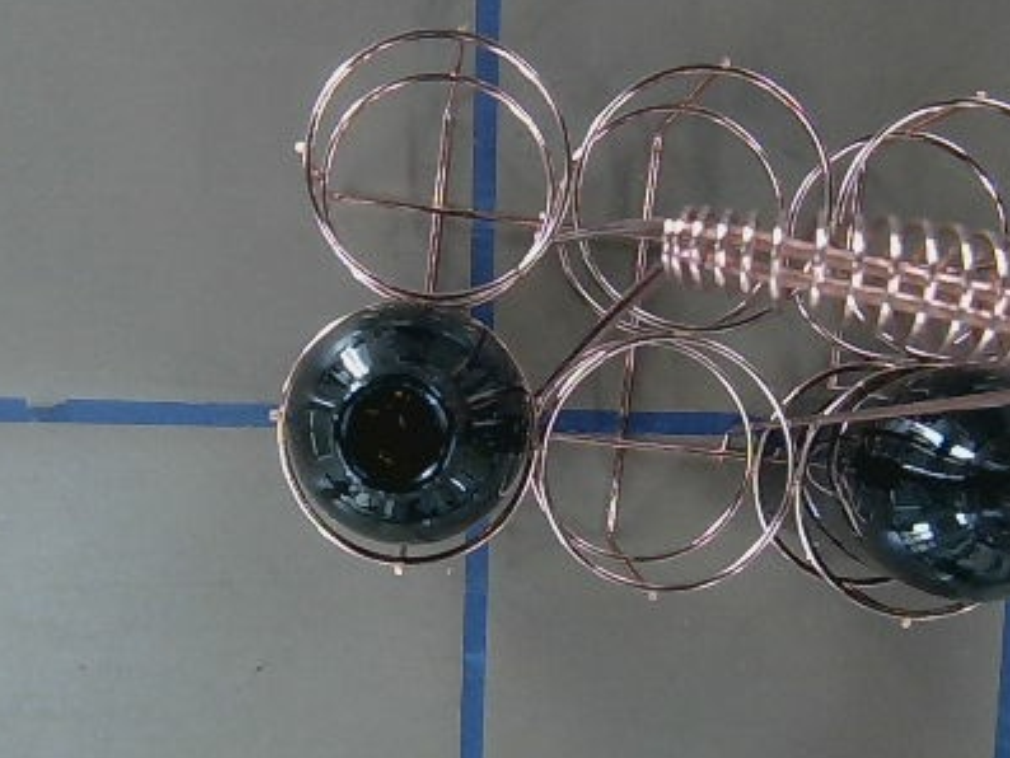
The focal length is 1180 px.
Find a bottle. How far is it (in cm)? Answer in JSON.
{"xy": [408, 408], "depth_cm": 24.5}
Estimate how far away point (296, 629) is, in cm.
50.8
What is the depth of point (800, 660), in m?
0.520
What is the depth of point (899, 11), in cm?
49.5
